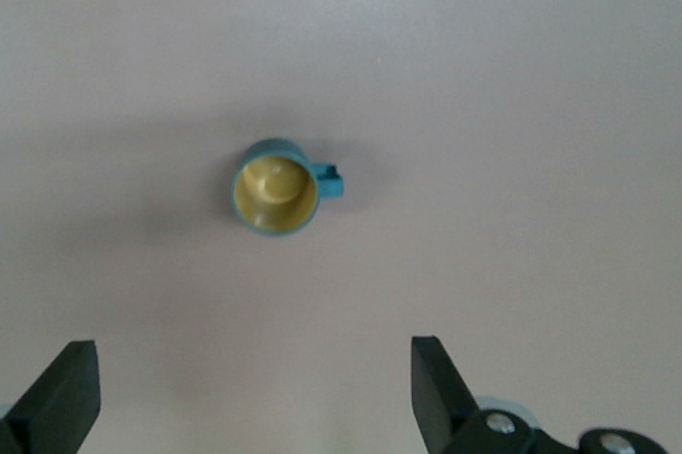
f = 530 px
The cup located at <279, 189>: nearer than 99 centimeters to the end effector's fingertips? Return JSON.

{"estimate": true}

